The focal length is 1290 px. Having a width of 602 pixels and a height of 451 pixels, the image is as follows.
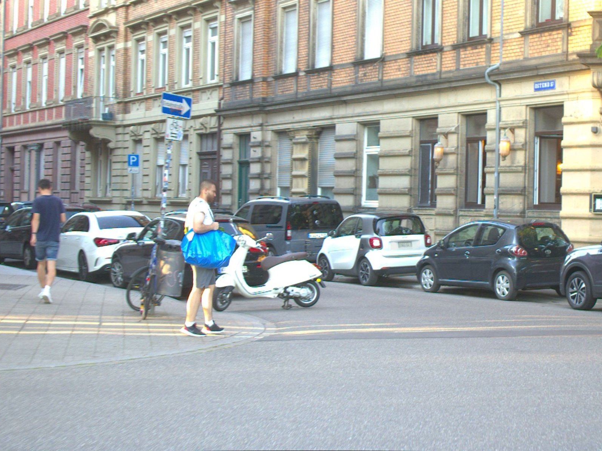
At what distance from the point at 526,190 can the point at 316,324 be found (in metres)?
11.7

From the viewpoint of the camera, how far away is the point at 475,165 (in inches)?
1198

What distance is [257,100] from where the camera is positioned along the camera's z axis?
40.1m

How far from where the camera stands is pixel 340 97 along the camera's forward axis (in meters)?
35.5

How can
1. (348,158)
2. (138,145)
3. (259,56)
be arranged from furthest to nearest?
1. (138,145)
2. (259,56)
3. (348,158)

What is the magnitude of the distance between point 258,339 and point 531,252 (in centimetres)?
905

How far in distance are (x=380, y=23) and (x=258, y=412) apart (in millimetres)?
26035

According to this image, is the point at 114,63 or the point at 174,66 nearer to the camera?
the point at 174,66

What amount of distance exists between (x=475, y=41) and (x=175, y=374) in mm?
20093

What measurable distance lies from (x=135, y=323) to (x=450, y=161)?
15353 millimetres

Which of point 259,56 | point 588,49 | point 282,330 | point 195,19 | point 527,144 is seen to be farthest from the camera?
point 195,19

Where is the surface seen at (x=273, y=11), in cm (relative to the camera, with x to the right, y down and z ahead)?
(-84, -653, 3944)

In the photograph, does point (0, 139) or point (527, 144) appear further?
point (0, 139)

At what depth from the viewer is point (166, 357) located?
13.5 metres

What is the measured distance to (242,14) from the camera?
136 ft

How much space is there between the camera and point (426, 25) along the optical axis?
32129 millimetres

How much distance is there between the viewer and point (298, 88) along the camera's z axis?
38159 millimetres

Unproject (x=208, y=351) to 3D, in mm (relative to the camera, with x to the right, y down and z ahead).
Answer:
(-1004, 1366, 13995)

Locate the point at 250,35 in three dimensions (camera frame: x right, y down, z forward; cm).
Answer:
(-161, -601, 4098)

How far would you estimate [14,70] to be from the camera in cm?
6629

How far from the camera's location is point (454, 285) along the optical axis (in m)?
25.0

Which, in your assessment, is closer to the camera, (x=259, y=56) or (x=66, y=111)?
(x=259, y=56)

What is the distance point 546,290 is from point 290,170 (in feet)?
54.8
